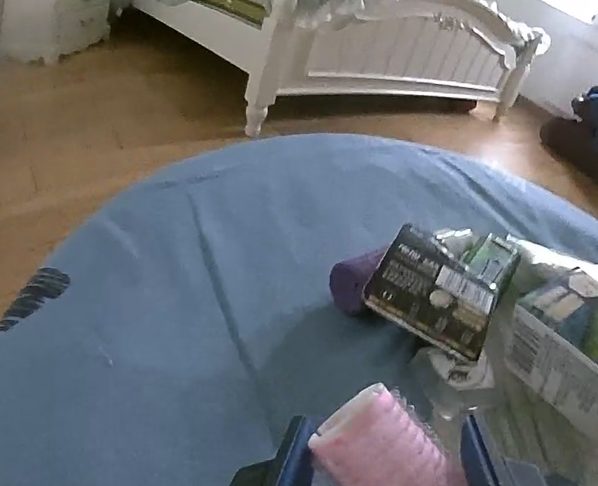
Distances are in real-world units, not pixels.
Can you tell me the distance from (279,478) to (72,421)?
97 mm

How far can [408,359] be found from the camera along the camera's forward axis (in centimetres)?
19.1

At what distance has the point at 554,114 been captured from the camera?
314.4 cm

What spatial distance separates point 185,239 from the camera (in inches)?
8.74

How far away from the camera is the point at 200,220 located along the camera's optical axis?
0.769 ft

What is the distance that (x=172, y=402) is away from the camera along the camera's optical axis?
0.504 feet

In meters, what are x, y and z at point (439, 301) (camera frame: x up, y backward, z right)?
(-0.026, -0.195, 0.063)

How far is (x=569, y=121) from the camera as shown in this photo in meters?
2.52

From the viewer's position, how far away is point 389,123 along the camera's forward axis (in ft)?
6.72

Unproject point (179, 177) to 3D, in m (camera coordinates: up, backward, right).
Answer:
(0.040, -0.260, -0.072)

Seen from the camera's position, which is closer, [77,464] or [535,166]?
[77,464]

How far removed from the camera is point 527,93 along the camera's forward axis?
3.32 m

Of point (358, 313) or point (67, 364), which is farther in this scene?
point (358, 313)

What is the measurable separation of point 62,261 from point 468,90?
2.53m

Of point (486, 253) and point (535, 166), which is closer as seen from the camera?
point (486, 253)

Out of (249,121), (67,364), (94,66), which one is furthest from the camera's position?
(94,66)

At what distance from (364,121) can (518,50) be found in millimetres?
1276

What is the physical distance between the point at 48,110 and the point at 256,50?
88.4 centimetres

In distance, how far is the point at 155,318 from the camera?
182mm

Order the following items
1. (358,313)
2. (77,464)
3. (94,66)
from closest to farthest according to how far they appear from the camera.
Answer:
(77,464)
(358,313)
(94,66)

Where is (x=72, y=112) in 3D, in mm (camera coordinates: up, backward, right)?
(539, -1568, -912)

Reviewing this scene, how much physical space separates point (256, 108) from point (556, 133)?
6.927 feet

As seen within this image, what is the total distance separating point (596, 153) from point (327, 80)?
1.84 metres
